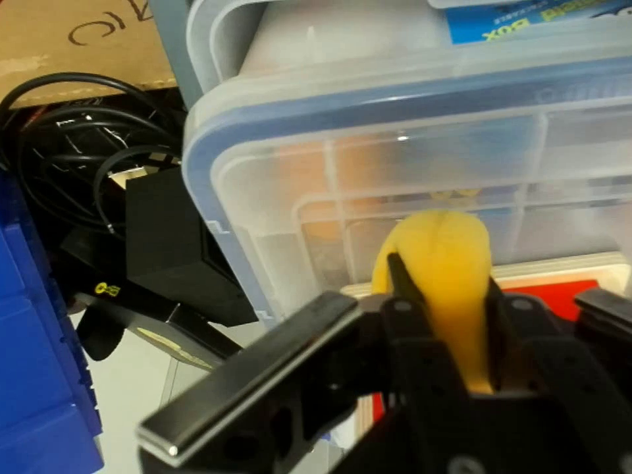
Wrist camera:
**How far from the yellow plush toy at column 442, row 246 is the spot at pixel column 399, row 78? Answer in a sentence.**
The straight-line distance between the spot at pixel column 399, row 78 and the yellow plush toy at column 442, row 246 is 72 mm.

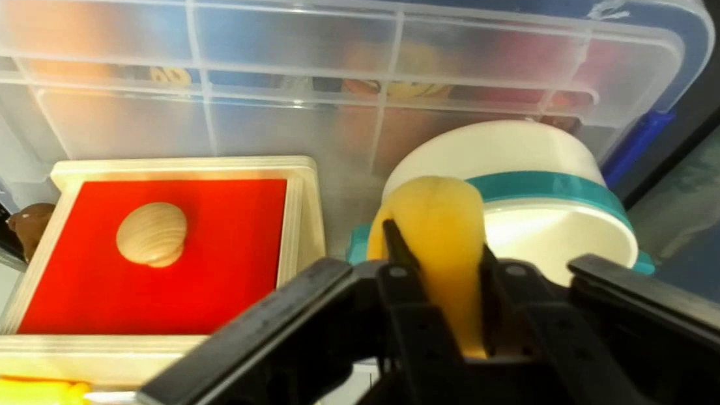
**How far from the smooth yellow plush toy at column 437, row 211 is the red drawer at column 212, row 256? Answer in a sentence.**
The straight-line distance between the red drawer at column 212, row 256 and the smooth yellow plush toy at column 437, row 211 is 130 mm.

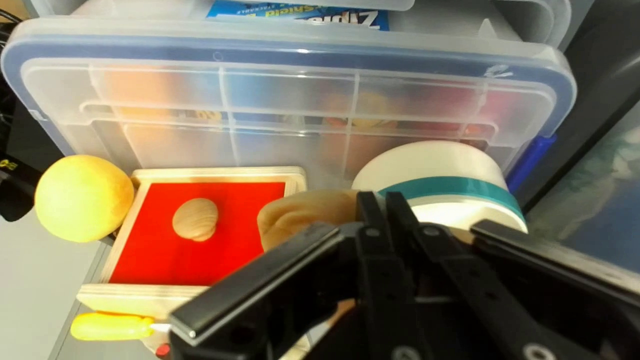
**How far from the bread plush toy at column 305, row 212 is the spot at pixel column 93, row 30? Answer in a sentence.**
The straight-line distance between the spot at pixel column 93, row 30 and the bread plush toy at column 305, row 212 is 182 mm.

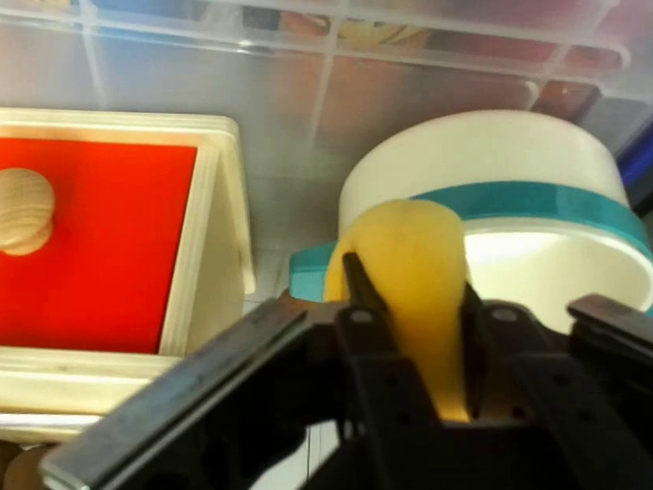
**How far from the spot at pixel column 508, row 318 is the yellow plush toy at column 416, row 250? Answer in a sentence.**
The straight-line distance between the yellow plush toy at column 416, row 250 and the spot at pixel column 508, row 318 is 28 mm.

